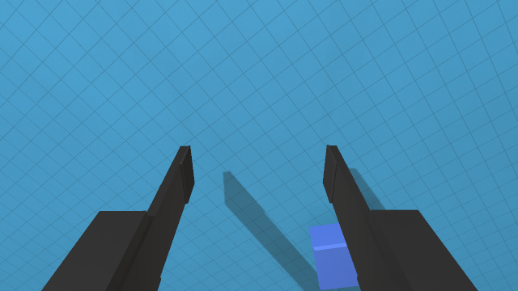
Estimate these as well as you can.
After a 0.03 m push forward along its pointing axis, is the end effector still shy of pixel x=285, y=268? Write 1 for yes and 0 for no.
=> 0
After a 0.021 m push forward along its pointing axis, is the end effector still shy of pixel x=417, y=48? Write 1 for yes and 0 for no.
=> 0
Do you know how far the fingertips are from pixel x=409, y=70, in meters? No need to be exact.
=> approximately 0.07 m
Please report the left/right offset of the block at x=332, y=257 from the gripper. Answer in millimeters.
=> right: 37 mm
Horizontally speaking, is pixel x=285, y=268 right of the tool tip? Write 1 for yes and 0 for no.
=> 1
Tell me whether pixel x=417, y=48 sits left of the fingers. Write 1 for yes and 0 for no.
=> 0
